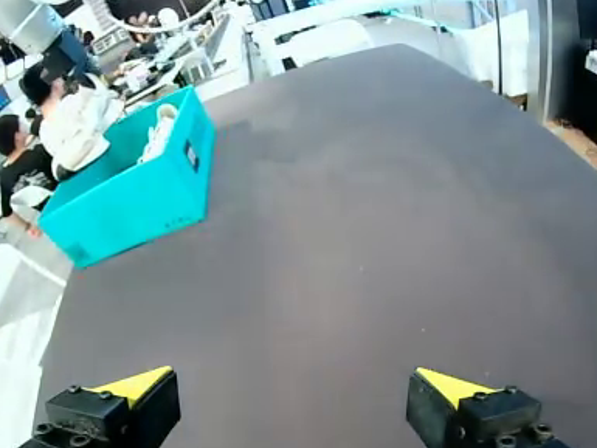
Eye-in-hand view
The range from the camera to the spot at 357,444 is 23.7 centimeters.
The range from the camera to the spot at 346,222 is 43.5 centimeters.
The range from the camera to the spot at 267,13 is 313.1 centimeters.
